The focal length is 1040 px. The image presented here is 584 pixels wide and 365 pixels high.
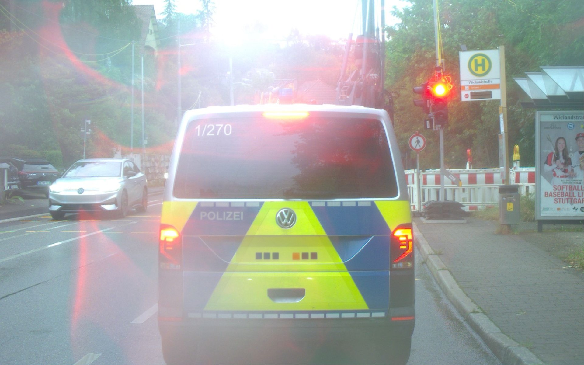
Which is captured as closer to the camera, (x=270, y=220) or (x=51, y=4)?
(x=270, y=220)

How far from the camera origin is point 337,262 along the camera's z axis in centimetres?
701

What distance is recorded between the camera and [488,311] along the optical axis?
10288 mm

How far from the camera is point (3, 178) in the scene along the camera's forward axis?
31.2 metres

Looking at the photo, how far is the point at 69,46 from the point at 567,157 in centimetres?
3280

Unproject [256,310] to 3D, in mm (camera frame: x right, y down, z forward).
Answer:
(-222, 872, 6974)

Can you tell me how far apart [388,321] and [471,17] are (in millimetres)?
28387

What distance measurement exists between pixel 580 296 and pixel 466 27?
78.9 feet

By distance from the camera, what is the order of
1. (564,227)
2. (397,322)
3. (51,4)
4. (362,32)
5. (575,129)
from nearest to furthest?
(397,322) < (575,129) < (564,227) < (51,4) < (362,32)

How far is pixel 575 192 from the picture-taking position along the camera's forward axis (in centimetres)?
1900

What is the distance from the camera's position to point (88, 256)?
53.3 feet

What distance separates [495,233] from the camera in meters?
19.5

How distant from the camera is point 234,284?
6992 mm

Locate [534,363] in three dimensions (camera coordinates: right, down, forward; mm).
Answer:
(1724, 1295, 7353)

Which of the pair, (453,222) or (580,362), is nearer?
(580,362)

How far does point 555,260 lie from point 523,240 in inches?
130

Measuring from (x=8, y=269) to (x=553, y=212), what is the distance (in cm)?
985

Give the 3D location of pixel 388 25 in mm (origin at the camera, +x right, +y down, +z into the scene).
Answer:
(5610, -8648, 59280)

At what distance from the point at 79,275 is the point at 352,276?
25.7 feet

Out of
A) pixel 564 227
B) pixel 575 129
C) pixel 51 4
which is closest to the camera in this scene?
pixel 575 129

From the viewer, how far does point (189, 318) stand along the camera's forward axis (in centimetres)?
701

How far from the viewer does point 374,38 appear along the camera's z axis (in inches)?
2239

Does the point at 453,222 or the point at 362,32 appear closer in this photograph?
the point at 453,222
